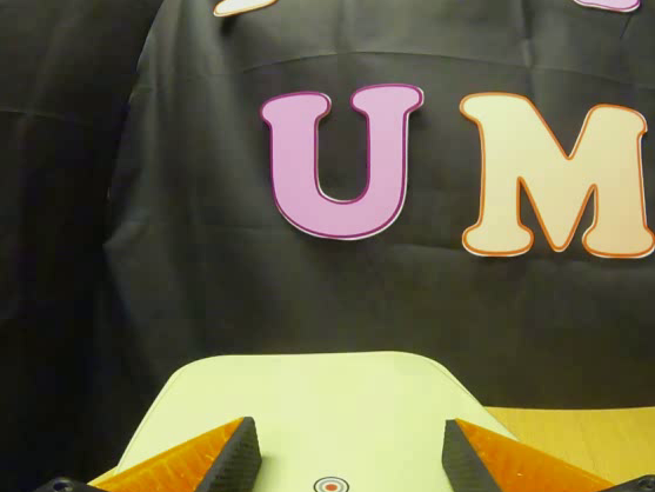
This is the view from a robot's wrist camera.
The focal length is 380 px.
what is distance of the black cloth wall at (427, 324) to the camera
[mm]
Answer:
630 millimeters
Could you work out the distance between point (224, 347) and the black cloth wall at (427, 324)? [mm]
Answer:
488 millimeters
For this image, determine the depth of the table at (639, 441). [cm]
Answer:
42.0 centimeters
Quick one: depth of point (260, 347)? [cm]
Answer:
79.5 centimeters
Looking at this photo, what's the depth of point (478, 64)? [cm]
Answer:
53.1 centimeters
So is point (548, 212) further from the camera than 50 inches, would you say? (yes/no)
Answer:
no
